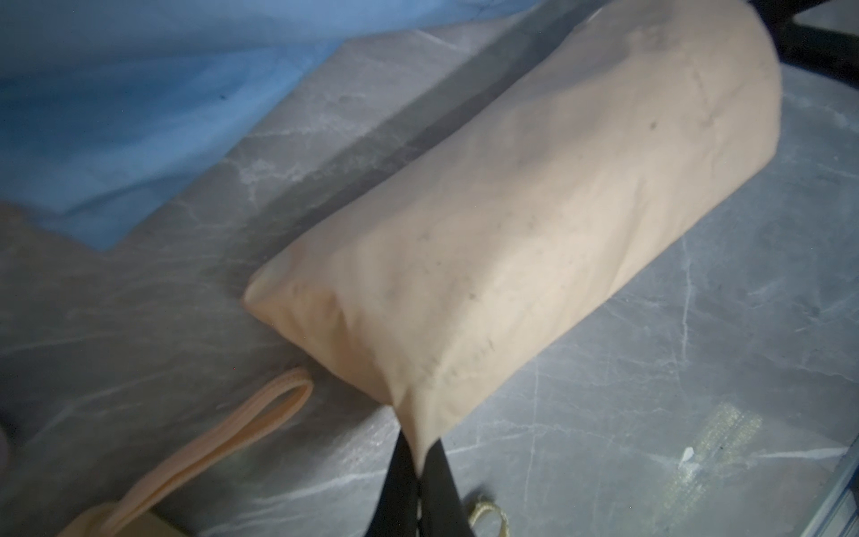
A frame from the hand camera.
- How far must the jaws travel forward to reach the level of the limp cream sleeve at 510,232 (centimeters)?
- 1.2 centimeters.
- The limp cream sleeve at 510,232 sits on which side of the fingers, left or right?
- Right.
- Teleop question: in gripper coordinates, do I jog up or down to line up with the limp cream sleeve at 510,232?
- Up.
